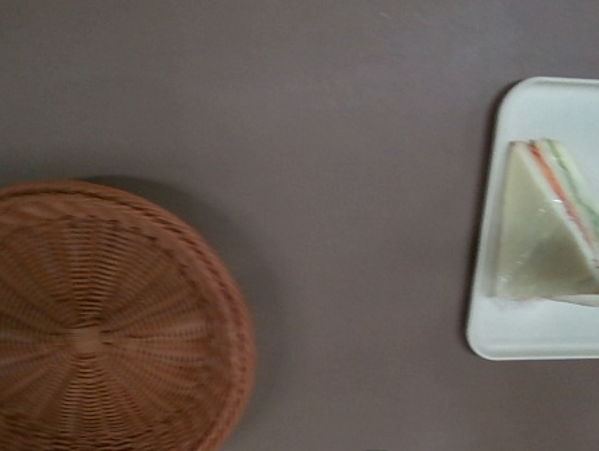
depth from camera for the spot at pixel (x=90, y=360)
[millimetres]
approx. 458 millimetres
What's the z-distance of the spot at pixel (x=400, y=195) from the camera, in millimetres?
approx. 470 millimetres
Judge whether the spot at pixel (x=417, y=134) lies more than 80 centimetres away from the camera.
no
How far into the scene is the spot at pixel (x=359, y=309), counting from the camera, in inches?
approx. 19.3 inches
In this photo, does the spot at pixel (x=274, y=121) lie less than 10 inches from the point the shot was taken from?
no
